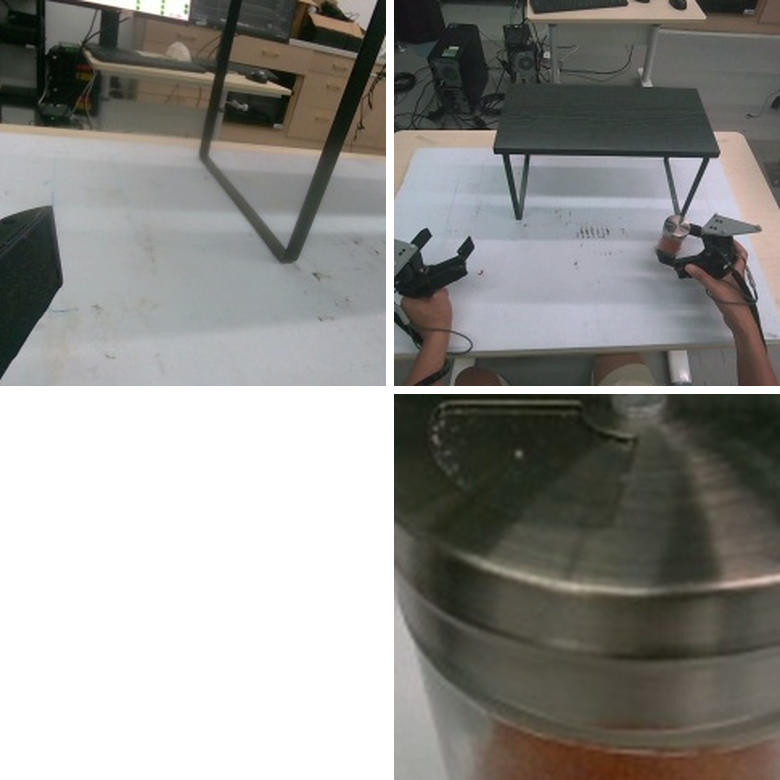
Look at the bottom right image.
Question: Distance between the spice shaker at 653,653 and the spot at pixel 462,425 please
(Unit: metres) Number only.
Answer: 0.029

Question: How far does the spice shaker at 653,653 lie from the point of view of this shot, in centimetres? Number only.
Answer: 5.1

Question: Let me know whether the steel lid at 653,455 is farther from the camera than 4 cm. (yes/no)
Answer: Yes

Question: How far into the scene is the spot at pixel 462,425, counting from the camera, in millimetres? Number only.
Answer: 66

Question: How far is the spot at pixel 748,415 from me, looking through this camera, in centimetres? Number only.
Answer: 6.4

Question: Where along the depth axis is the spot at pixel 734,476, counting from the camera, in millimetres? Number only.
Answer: 57

